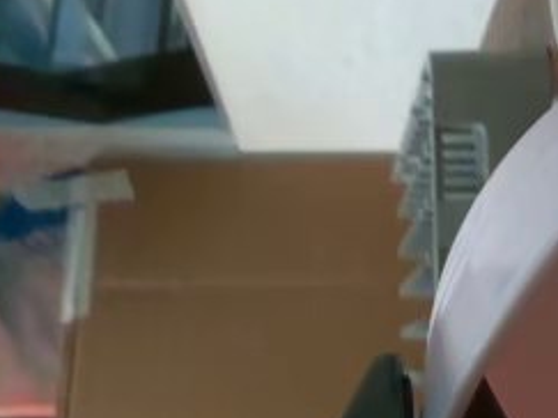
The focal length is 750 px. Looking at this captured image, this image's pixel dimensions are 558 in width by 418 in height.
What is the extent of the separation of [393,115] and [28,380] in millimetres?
685

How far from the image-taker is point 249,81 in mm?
1039

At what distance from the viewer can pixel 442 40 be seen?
89.0cm

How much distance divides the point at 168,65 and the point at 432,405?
123.4cm

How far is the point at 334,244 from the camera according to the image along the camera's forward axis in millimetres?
1217

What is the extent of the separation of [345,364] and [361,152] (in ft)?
1.12

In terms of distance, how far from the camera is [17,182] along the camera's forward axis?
1.31 m

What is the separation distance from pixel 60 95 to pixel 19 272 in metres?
0.29

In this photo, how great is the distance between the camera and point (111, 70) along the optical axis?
129.5 cm

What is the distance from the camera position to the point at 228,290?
1224 mm

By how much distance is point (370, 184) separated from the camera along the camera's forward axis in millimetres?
1231

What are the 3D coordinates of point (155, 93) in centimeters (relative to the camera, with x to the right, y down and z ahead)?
(-19.9, -19.4, 127.5)

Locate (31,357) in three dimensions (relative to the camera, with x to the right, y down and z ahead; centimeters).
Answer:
(-37.0, 22.3, 124.5)

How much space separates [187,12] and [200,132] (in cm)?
42.9

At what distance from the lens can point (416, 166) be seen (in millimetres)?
797

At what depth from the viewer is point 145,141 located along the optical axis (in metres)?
1.30

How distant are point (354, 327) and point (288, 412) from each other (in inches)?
6.27

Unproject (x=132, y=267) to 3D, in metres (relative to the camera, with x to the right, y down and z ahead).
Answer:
(-0.226, 0.090, 1.254)
